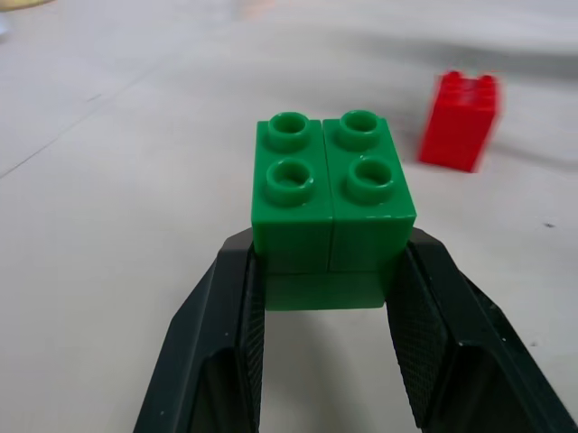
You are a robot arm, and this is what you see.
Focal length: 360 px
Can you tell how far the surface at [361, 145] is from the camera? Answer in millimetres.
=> 83 millimetres
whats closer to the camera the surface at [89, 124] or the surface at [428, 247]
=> The surface at [428, 247]
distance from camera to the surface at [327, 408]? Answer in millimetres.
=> 97 millimetres
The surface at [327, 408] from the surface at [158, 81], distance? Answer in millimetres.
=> 270 millimetres
